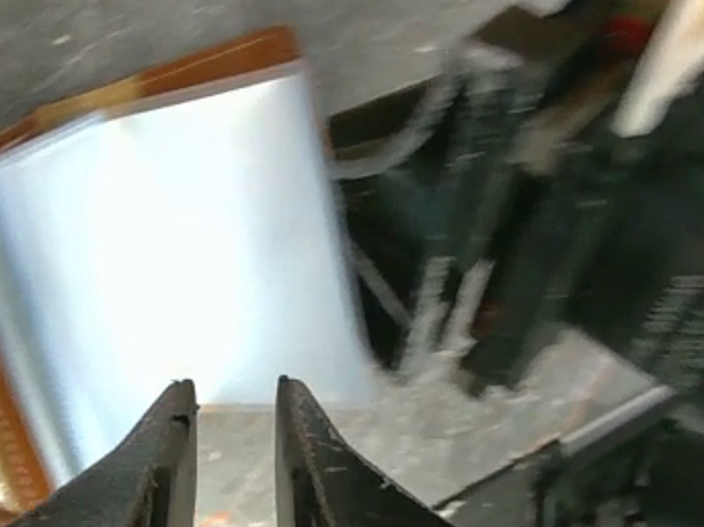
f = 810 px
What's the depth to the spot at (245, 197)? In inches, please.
Its depth is about 8.2 inches.

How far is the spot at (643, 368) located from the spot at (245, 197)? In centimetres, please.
10.2 centimetres or so.

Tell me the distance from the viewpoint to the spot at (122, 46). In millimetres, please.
Roughly 220 millimetres.

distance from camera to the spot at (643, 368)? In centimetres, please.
It's about 17.8 centimetres away.

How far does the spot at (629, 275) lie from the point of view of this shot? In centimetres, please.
About 16.9 centimetres.

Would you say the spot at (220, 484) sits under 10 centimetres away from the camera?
no

